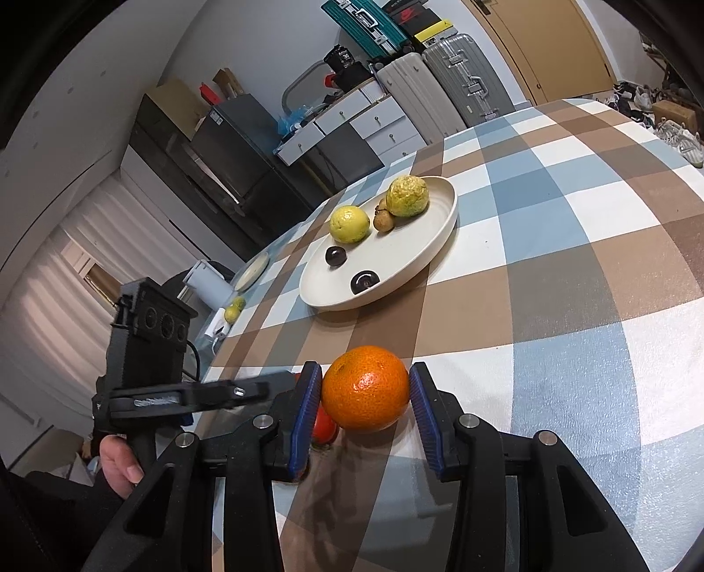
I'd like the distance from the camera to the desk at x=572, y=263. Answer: about 13.4 centimetres
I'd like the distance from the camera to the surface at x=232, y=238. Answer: about 279.7 centimetres
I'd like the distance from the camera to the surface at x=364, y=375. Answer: about 11.2 centimetres
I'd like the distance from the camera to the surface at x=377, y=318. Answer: about 22.4 centimetres
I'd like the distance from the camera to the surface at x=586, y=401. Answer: about 8.6 centimetres
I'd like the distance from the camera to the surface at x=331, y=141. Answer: about 206.3 centimetres
